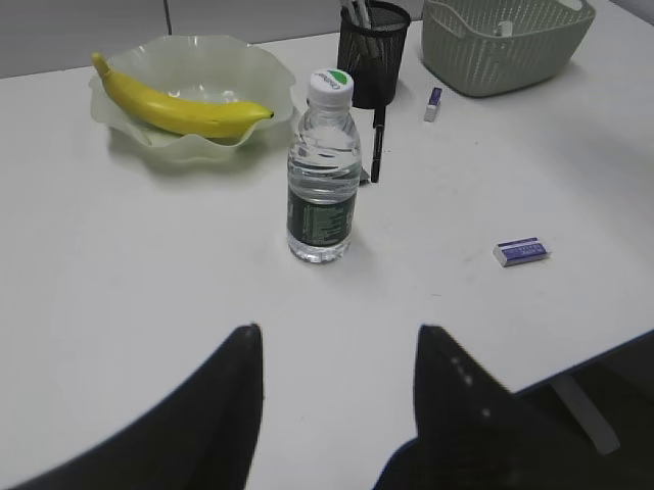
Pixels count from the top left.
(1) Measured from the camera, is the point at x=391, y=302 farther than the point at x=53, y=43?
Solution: no
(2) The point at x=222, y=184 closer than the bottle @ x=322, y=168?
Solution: no
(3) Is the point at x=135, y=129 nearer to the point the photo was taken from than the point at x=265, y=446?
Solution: no
